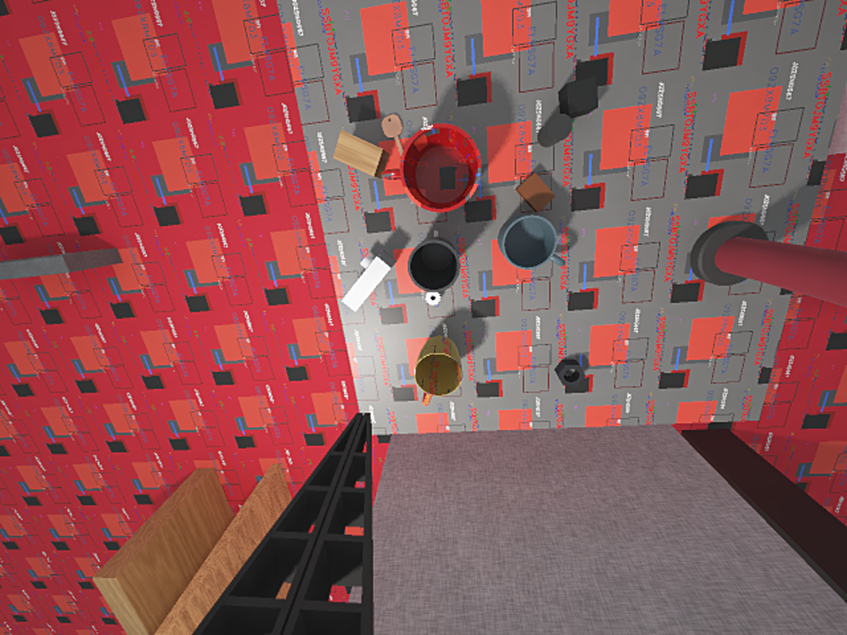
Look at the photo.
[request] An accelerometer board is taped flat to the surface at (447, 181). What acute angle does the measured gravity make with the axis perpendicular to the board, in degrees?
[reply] 0
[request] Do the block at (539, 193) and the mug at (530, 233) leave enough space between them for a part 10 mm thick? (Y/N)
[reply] N
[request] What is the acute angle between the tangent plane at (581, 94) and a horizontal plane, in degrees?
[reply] 0
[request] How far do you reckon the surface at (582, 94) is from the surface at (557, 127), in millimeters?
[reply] 52
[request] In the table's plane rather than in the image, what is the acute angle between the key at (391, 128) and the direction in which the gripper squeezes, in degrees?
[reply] 68
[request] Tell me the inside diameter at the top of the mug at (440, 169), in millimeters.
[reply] 88
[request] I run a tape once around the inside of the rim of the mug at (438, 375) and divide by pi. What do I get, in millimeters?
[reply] 70
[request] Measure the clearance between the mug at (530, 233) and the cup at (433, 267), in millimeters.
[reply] 60
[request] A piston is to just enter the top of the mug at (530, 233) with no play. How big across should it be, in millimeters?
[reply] 65
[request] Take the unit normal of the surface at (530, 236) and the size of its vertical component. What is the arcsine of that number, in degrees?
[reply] 90
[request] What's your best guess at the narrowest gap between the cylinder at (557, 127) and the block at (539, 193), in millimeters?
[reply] 35
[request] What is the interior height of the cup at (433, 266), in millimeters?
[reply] 95
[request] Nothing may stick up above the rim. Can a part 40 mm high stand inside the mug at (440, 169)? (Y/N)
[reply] Y
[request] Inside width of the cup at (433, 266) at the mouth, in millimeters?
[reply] 60
